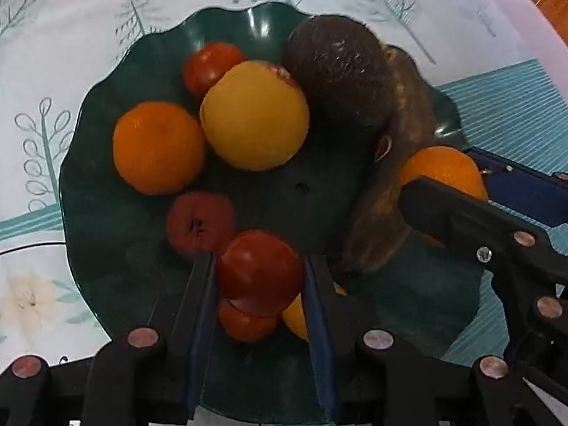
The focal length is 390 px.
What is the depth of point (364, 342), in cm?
7.6
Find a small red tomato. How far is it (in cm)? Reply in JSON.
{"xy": [208, 65], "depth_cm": 20.5}
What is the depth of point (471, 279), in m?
0.184
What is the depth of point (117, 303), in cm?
15.6
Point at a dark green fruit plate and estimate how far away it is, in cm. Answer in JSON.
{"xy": [425, 294], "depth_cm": 18.3}
